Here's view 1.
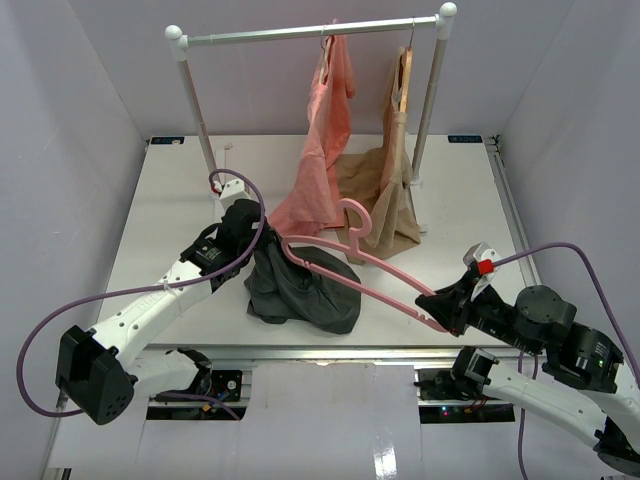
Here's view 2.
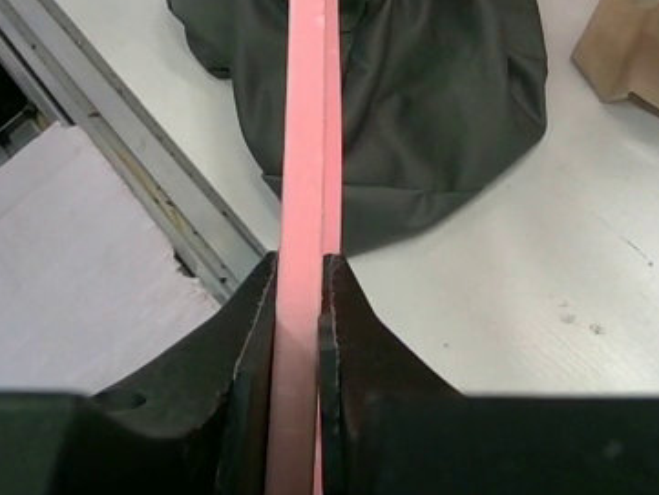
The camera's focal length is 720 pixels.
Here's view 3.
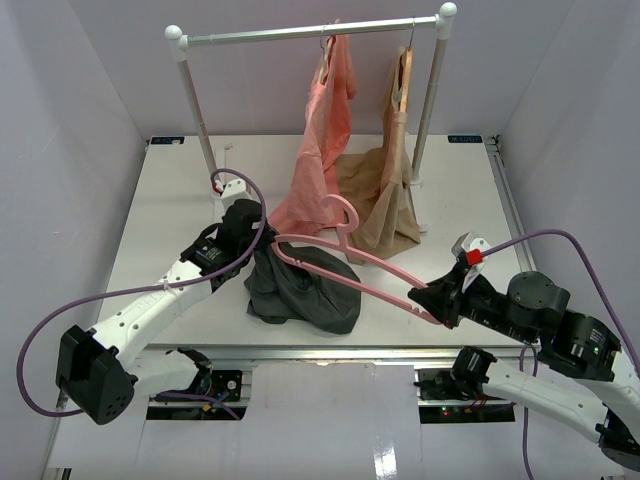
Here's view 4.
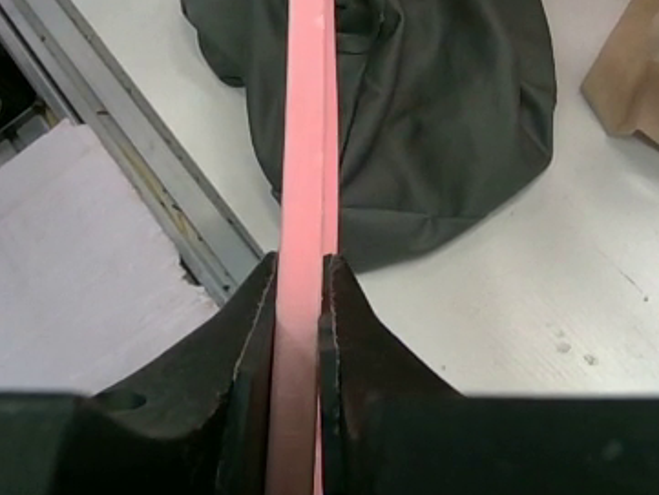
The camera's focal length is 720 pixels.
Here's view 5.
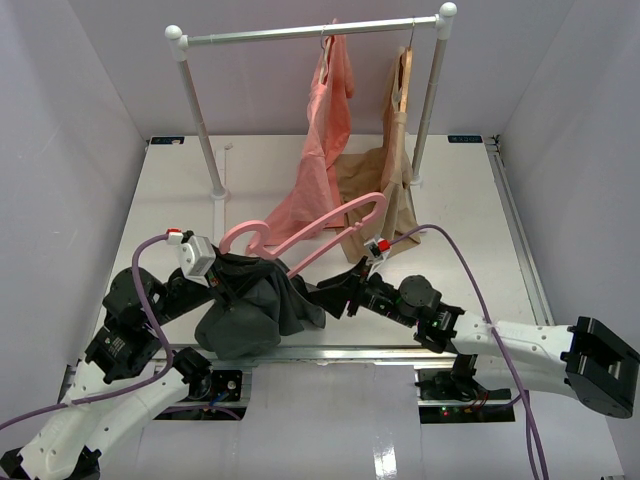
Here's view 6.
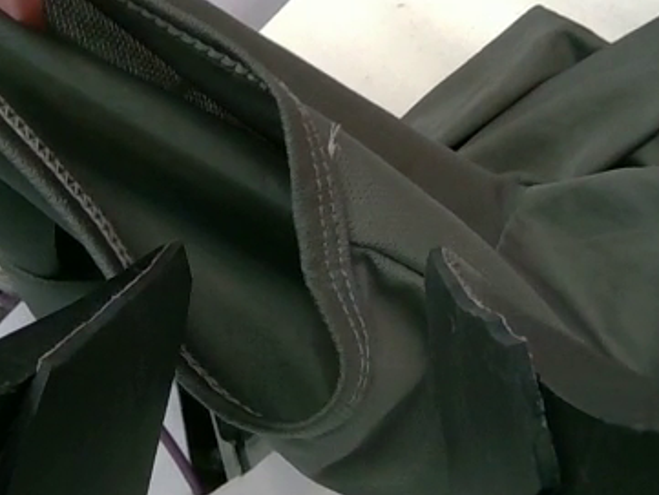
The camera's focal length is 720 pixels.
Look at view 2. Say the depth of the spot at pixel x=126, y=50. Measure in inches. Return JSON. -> {"value_in": 20.9}
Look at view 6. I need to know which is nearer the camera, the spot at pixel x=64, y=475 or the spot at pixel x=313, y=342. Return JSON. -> {"value": "spot at pixel x=64, y=475"}
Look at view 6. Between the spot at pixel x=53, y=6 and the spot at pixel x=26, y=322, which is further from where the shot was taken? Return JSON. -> {"value": "spot at pixel x=26, y=322"}
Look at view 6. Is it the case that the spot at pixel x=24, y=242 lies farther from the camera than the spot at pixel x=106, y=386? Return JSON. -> {"value": true}
